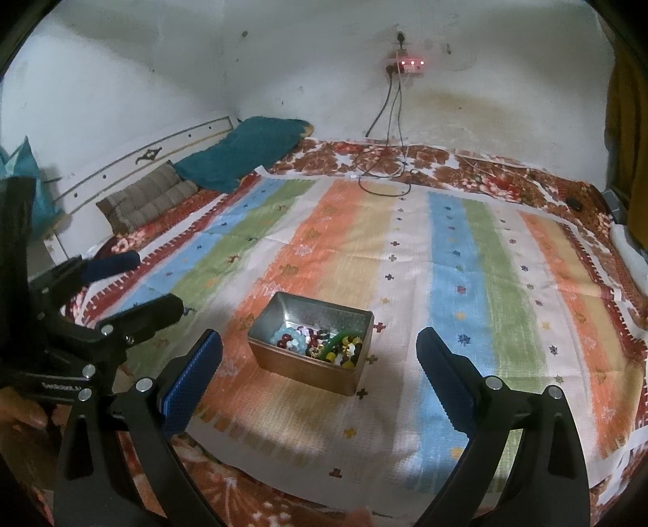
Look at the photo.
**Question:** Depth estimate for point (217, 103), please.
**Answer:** About 107.8 centimetres.

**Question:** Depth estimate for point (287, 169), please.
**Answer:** About 96.4 centimetres.

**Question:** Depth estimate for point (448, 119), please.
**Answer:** About 85.5 centimetres.

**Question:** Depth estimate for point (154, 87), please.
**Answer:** About 71.4 centimetres.

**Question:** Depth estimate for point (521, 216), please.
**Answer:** About 61.6 centimetres.

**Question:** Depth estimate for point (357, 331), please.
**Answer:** About 33.5 centimetres.

